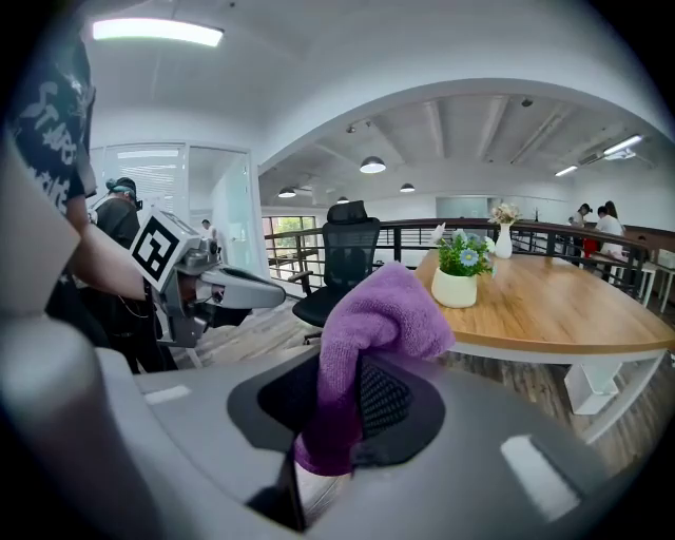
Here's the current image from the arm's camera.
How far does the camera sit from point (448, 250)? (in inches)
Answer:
13.9
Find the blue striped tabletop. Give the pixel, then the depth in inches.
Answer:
blue striped tabletop not found
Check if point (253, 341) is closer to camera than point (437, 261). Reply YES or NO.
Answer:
NO
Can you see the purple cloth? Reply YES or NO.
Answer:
YES
